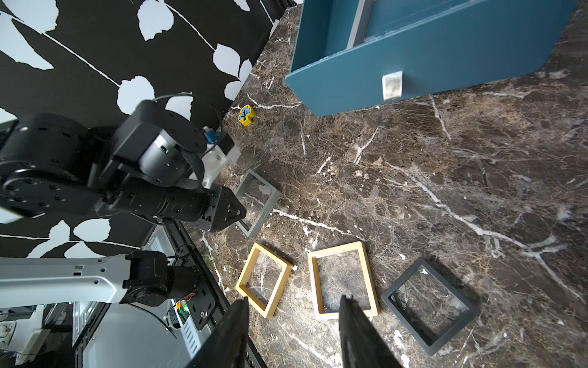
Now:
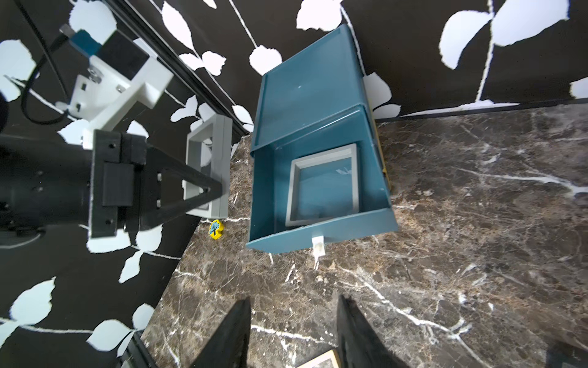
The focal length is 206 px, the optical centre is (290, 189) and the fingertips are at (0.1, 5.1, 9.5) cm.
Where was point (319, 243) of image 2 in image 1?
[394, 85]
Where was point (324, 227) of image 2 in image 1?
[415, 39]
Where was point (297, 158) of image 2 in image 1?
out of view
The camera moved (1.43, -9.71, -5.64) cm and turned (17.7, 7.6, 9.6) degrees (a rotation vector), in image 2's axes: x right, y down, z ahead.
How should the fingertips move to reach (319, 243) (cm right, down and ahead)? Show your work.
Same point in image 1: (394, 85)
Lens distortion: small, but non-square pixels can throw off triangulation
Estimated depth ≈ 24.7 cm
Right of the camera ≈ 3.5 cm
Down from the camera ≈ 6.0 cm
From the fingertips = (right, down, depth) − fingertips = (3.5, 6.0, 24.7) − (0.1, 5.1, 9.5) = (3.4, 0.9, 15.2) cm
Between the fingers? no
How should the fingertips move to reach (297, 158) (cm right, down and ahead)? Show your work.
Same point in image 1: out of view, so can't triangulate
Estimated depth ≈ 34.5 cm
Right of the camera ≈ 1.1 cm
Down from the camera ≈ -4.7 cm
From the fingertips = (right, down, depth) − fingertips = (1.1, -4.7, 34.5) − (0.1, 5.1, 9.5) = (1.0, -9.8, 25.0) cm
Between the fingers? no
